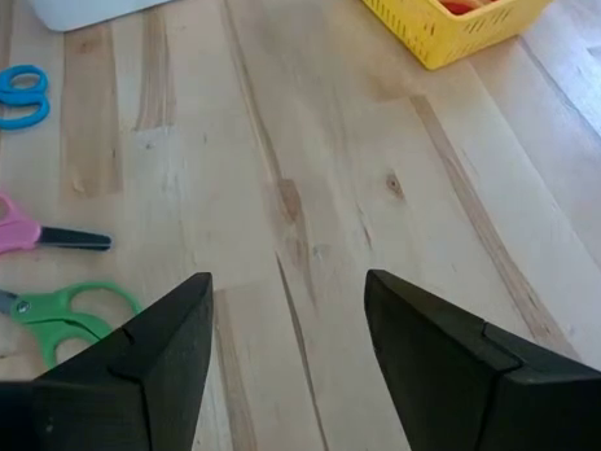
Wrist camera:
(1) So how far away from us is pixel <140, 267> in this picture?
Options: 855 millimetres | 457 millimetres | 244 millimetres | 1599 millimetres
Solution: 244 millimetres
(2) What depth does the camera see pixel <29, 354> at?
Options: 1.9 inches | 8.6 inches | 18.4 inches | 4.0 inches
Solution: 8.6 inches
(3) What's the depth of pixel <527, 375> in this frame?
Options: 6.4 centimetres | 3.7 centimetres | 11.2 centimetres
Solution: 6.4 centimetres
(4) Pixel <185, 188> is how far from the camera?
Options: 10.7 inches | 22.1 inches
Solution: 10.7 inches
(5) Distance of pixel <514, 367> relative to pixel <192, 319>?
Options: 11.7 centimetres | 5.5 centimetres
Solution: 5.5 centimetres
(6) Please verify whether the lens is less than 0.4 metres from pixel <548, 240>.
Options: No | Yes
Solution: Yes
